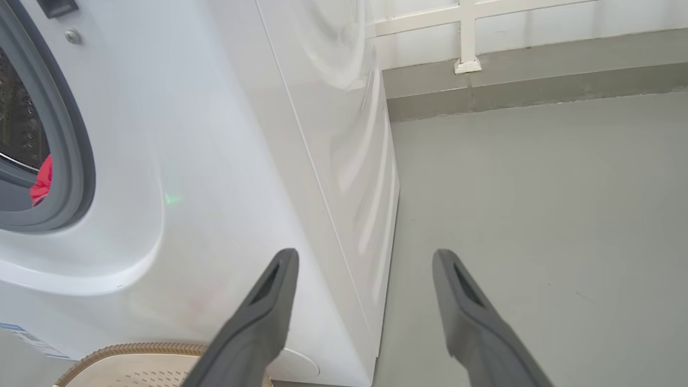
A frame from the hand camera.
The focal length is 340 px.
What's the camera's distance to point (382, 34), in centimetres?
Its depth is about 84.7cm.
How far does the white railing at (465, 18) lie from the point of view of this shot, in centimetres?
Roughly 80.0cm from the viewpoint.
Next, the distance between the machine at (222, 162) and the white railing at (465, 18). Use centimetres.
I get 80.7cm.
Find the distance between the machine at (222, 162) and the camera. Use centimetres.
19.7cm, roughly.
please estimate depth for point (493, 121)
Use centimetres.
Point (493, 121) sits about 78.2cm away.
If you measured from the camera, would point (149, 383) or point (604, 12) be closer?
It's point (149, 383).
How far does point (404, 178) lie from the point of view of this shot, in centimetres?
It's roughly 69.4cm from the lens.
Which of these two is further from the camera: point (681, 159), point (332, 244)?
It would be point (681, 159).
